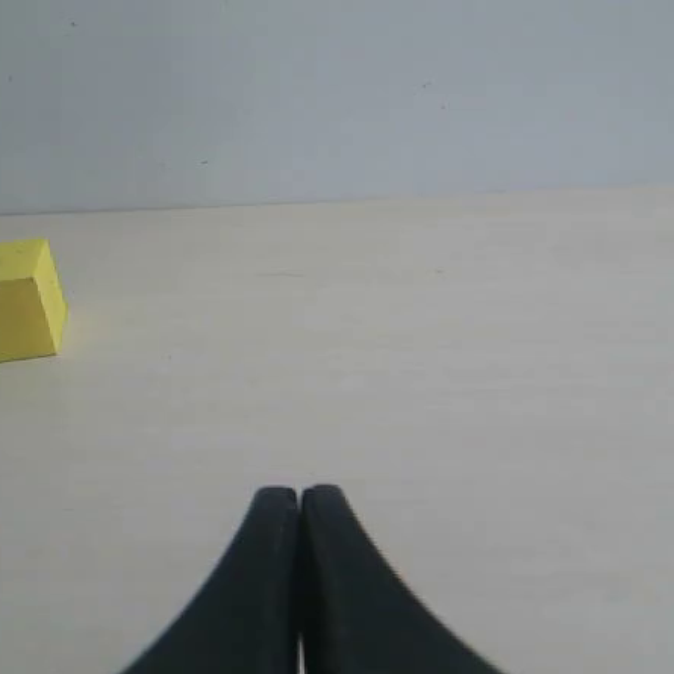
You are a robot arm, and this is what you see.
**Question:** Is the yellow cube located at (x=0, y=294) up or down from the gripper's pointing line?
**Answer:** down

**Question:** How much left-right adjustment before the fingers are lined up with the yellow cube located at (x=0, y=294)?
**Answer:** left: 18.0 cm

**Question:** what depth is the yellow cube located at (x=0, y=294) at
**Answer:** 47.4 cm

